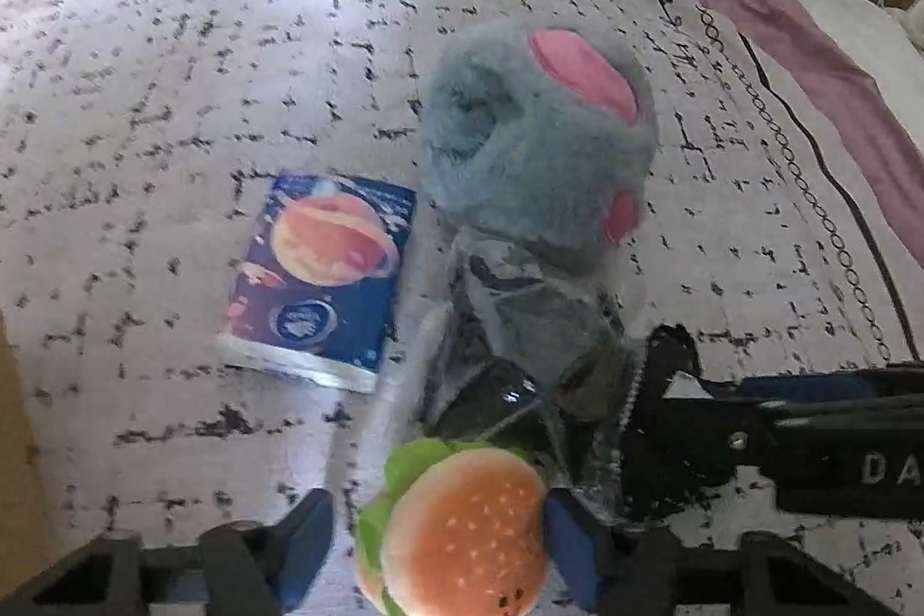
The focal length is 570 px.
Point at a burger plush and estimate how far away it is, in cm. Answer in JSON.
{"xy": [464, 551], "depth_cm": 11.9}
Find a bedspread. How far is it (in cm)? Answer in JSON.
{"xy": [141, 44], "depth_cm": 26.7}
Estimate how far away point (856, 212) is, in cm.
27.1
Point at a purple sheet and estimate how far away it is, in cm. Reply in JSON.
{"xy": [831, 82], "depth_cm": 32.2}
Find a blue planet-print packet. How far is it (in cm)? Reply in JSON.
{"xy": [317, 281], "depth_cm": 17.3}
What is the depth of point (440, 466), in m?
0.128
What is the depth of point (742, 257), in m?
0.234
